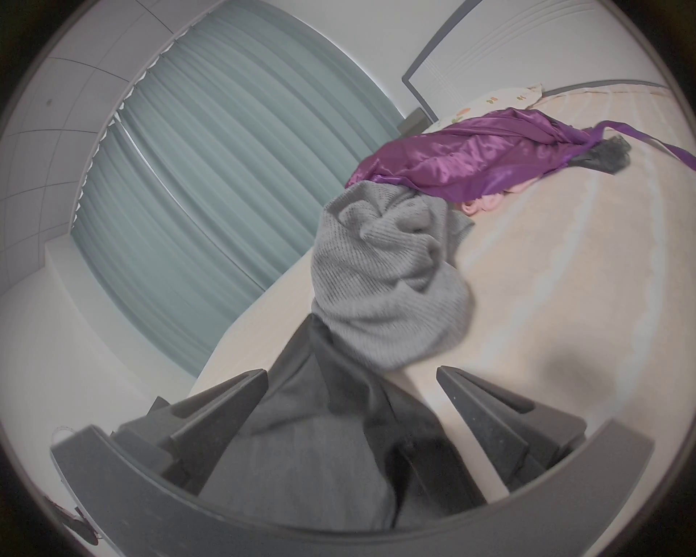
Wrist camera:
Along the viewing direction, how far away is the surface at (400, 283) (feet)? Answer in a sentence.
The distance between the camera and the surface at (400, 283) comes out to 0.4 ft.
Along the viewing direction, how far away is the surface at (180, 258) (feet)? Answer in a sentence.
The distance between the camera and the surface at (180, 258) comes out to 4.1 ft.
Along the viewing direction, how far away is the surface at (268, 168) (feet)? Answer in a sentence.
The distance between the camera and the surface at (268, 168) comes out to 3.7 ft.
